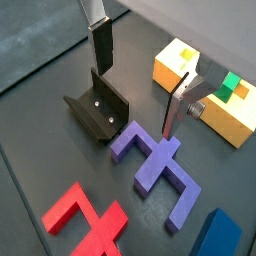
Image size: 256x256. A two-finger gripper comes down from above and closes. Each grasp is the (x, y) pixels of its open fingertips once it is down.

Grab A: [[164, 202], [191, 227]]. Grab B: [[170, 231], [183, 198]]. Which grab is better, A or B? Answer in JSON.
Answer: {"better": "A", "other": "finger_hits_object"}

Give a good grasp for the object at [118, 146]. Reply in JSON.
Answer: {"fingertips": [[112, 138], [134, 158]]}

